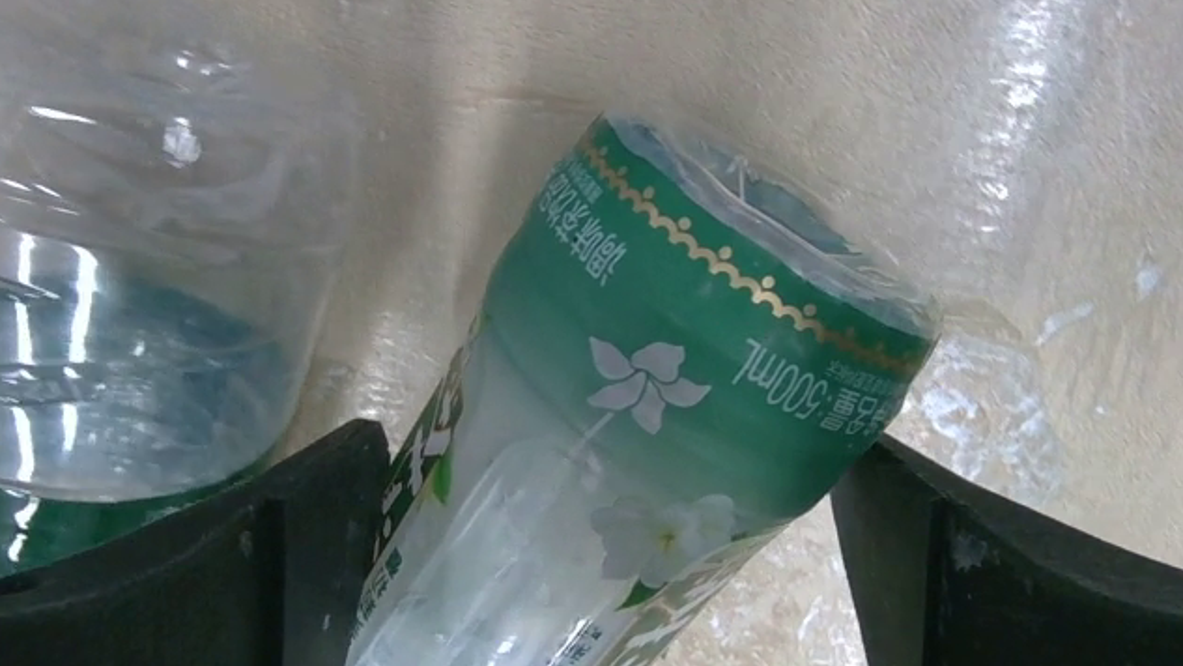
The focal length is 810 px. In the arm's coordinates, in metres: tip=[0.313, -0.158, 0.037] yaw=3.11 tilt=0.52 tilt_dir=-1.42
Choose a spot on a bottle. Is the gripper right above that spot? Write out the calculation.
Bottle: at (113, 167)
Spot straight below the gripper: (606, 437)
Error right in the picture ~ -0.101 m
Error up in the picture ~ 0.045 m
Picture right, in the arm's axes = (cos(yaw), sin(yaw)) = (cos(3.11), sin(3.11)) = (-1.000, 0.032)
Picture up, in the arm's axes = (-sin(yaw), cos(yaw)) = (-0.032, -1.000)
Move = error right * picture right + error up * picture up = -0.101 * (-1.000, 0.032) + 0.045 * (-0.032, -1.000) = (0.100, -0.048) m
Goal = tip + move = (0.313, -0.158) + (0.100, -0.048) = (0.413, -0.206) m
Distance to move = sqrt(0.100**2 + (-0.048)**2) = 0.111 m
Lined up (within 0.02 m)? 0.111 >= 0.02, so no
